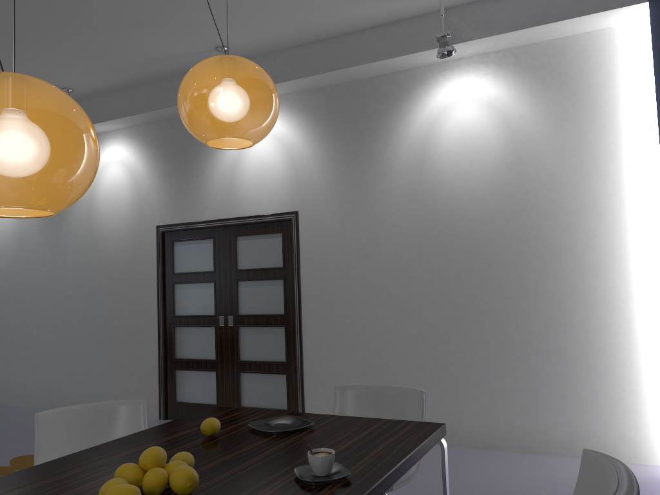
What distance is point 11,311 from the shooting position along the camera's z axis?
283 inches

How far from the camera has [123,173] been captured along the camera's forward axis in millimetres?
6433

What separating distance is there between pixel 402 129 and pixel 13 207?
13.5 ft

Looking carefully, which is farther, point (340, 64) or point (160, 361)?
point (160, 361)

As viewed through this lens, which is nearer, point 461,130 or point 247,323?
point 461,130

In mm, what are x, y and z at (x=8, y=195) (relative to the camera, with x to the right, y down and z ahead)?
(-659, -106, 1169)

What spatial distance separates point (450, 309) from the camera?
4716 millimetres

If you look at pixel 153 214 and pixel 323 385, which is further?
pixel 153 214

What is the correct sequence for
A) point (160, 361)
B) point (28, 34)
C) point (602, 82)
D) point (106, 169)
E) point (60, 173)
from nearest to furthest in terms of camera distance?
1. point (60, 173)
2. point (602, 82)
3. point (28, 34)
4. point (160, 361)
5. point (106, 169)

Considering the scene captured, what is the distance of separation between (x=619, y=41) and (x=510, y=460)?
3.22 metres

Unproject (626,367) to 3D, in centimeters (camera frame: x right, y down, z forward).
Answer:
(215, 86, 413)

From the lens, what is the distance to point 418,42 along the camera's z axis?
4.63 metres

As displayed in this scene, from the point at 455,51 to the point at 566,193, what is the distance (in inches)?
53.5

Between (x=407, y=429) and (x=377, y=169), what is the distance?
3.20 metres

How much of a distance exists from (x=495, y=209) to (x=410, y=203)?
72 cm

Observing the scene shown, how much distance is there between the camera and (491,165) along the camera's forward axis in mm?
4622

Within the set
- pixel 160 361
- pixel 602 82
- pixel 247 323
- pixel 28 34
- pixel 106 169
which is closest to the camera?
pixel 602 82

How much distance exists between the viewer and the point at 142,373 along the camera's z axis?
6.18 meters

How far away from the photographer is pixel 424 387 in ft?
15.7

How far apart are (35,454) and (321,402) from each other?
294 centimetres

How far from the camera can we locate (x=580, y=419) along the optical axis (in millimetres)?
4250

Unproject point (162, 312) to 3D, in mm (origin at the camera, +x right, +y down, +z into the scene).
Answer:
(-1779, 689, 6079)

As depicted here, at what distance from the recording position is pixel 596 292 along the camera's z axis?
4.24 metres
